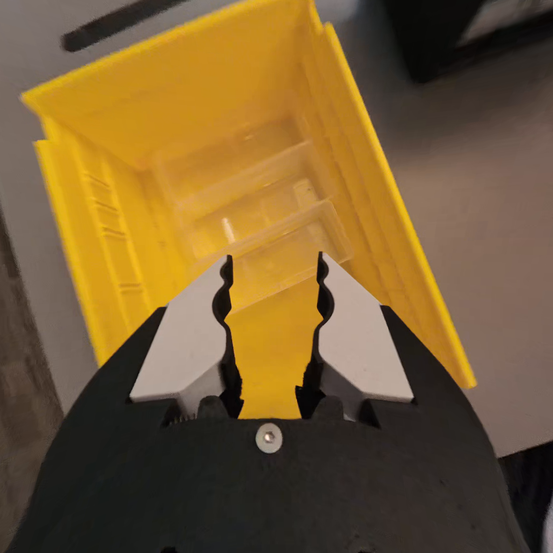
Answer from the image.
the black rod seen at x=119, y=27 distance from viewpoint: 27 cm
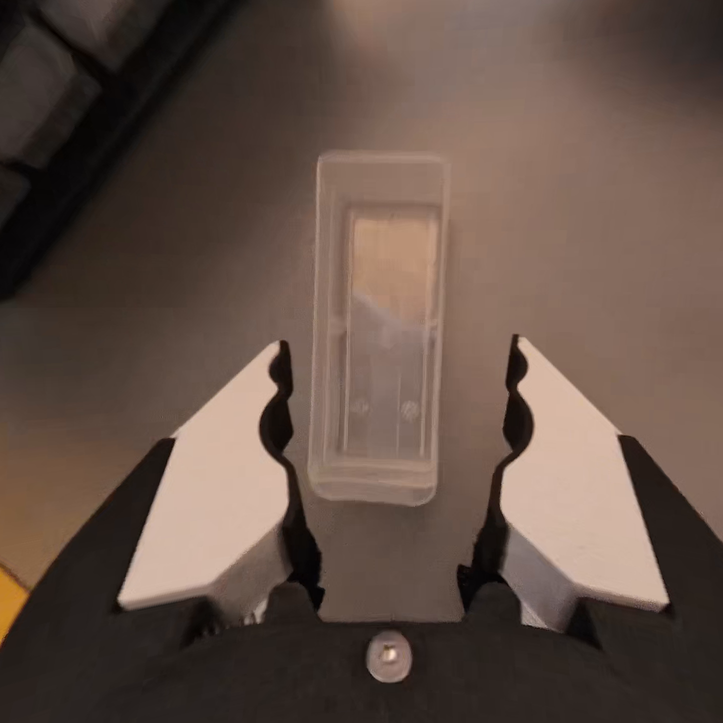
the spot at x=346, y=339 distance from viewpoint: 21 cm
